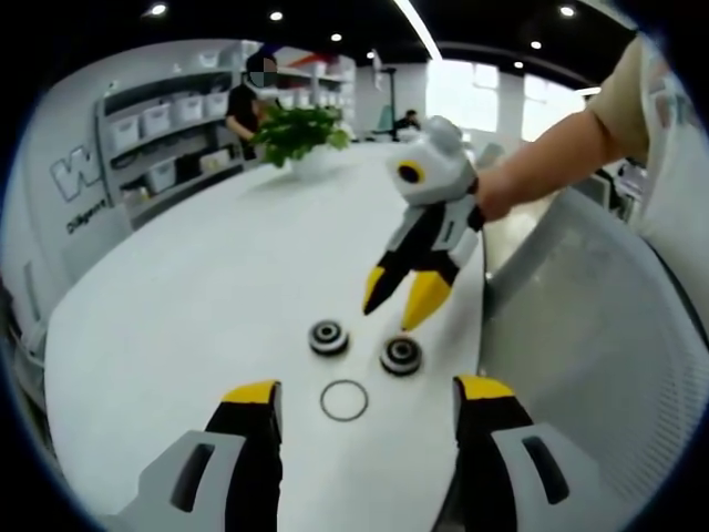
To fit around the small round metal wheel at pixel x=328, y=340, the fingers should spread 4.2 cm.
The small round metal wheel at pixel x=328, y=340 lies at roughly 23.2 cm from the camera.
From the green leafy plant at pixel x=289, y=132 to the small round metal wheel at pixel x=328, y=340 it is 70.9 cm.
